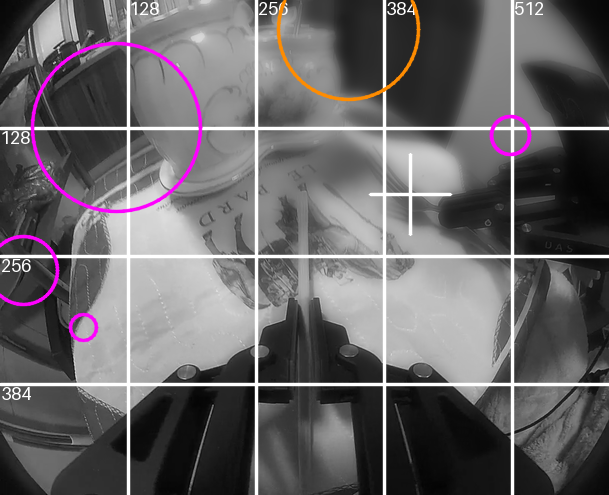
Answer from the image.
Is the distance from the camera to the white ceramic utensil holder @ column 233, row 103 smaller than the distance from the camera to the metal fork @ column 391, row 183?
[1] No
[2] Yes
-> 2
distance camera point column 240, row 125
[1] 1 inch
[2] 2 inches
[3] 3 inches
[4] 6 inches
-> 4
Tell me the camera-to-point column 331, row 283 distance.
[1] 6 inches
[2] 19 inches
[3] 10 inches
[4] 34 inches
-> 1
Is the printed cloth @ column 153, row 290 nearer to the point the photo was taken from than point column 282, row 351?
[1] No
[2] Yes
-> 1
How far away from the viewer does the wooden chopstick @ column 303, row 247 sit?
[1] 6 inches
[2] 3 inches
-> 1
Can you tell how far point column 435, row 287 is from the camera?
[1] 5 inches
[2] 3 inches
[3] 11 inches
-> 1
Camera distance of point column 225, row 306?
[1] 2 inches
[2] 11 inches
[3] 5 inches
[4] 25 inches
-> 3
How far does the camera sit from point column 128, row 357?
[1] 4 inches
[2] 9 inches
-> 1
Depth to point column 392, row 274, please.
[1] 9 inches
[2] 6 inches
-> 2
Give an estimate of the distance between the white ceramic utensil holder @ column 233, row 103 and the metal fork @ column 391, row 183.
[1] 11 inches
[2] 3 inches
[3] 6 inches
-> 3
